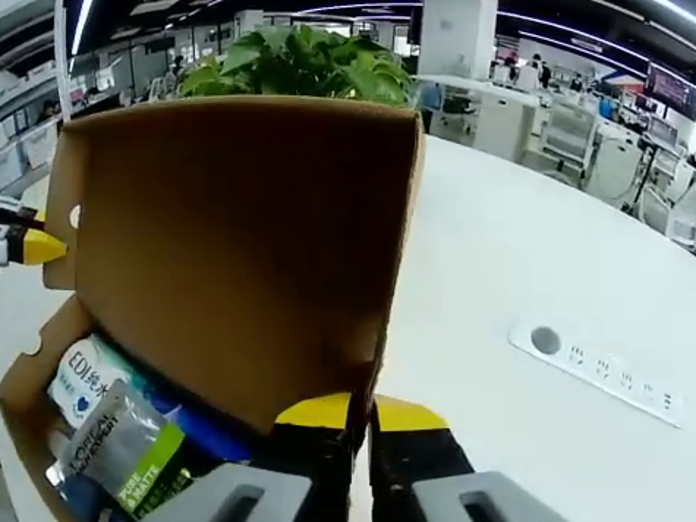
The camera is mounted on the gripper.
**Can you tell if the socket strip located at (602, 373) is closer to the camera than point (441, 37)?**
Yes

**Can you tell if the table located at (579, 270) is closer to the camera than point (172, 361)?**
No

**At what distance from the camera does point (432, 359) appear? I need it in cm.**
28.7 centimetres.

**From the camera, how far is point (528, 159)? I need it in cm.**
Around 266.3 centimetres.

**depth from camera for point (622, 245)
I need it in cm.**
That's 45.3 centimetres.

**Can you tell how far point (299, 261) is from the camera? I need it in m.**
It's 0.091 metres away.

